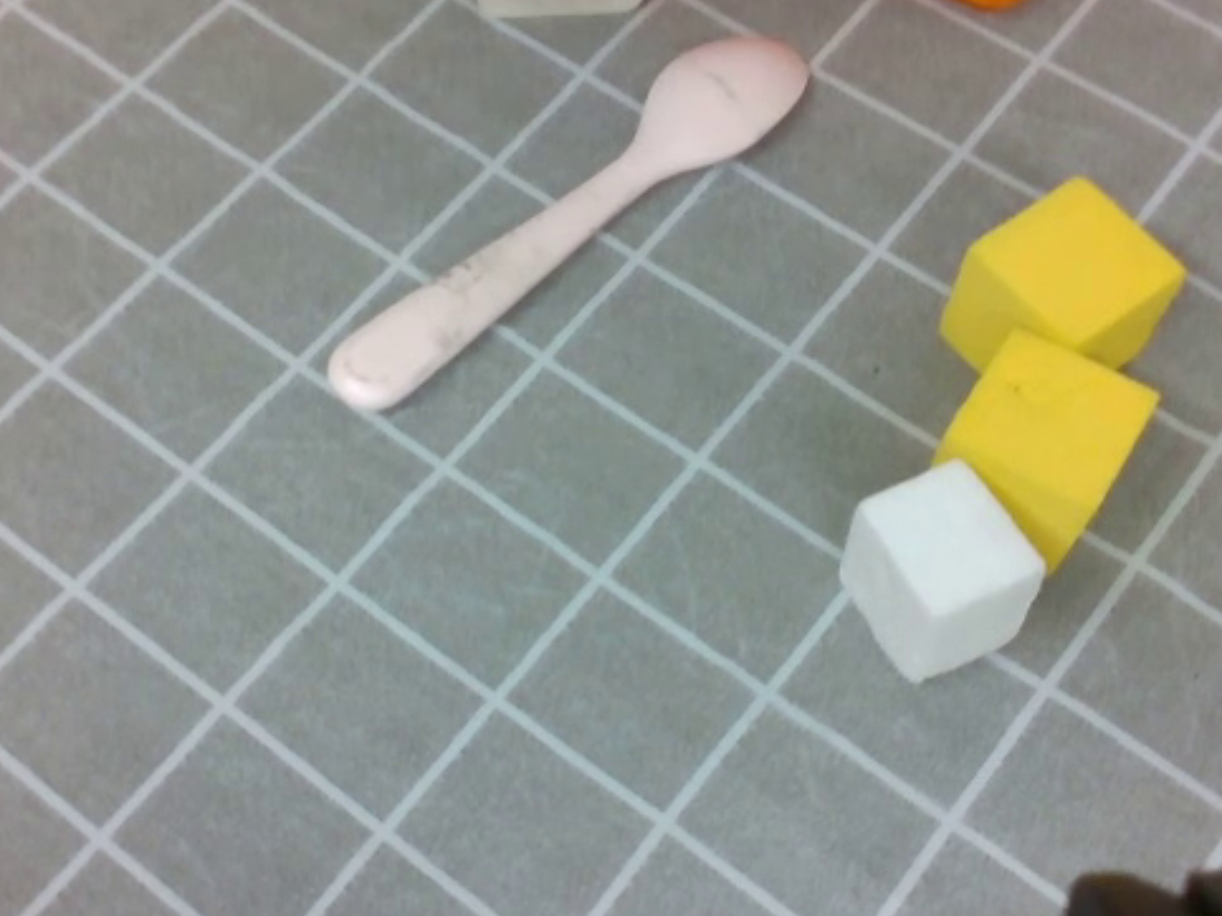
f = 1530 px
So which is further, the white cube at (939, 570) or the spoon at (722, 94)?
[A] the white cube [B] the spoon
-> [B]
Estimate the white cube at (939, 570)'s real width, not how big it looks in the image.
[A] 4.1 cm [B] 2.3 cm
-> [A]
